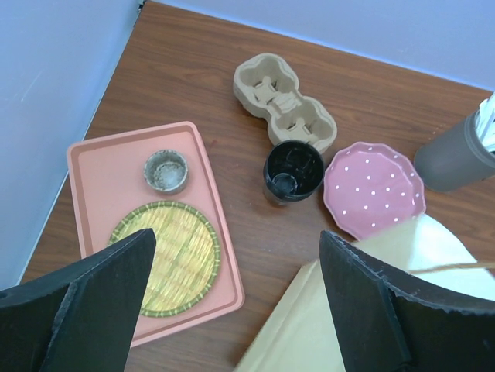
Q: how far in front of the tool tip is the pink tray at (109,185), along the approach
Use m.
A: 0.271
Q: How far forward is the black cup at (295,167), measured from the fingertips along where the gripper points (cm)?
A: 28.5
